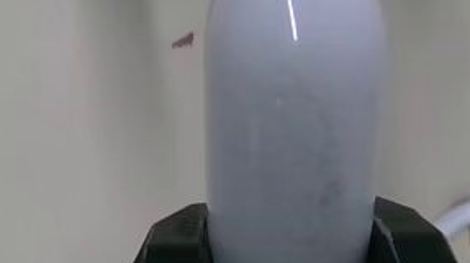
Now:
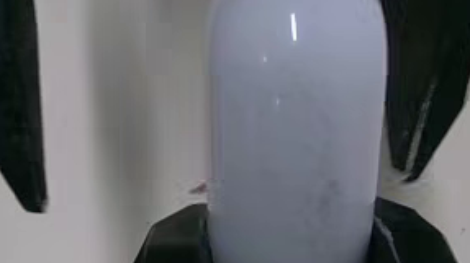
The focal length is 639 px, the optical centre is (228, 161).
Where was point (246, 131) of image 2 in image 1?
moved
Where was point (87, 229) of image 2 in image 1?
[6, 41]
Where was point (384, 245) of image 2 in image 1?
on the gripper
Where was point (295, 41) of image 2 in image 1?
moved
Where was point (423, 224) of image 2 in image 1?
on the gripper
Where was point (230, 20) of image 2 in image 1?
moved
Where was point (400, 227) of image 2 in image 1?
on the gripper
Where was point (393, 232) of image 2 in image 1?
on the gripper
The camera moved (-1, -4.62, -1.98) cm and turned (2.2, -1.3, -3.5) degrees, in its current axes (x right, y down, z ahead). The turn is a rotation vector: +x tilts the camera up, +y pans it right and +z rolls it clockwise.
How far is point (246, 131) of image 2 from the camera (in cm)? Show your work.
In image 1: it moved, so can't triangulate
Depth by eye ≈ 7.2 cm
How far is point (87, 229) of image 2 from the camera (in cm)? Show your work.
In image 1: (6, 41)
Lens distortion: small
Corrected for the turn = (6, 41) rotated by (-2.2, 1.3, 3.5) degrees = (30, 54)
Disparity in y = 54 - 229 = -175 px
Pixels from centre = 54 - 161 = -107 px
Depth = (focal length × move down - pixels from centre × move ahead) / disparity = (639 × (-4.62) - (-107) × (-1.98)) / (-175) = (-2952.18 - 211.86) / (-175) = -3164.04 / (-175) = 18.1 cm
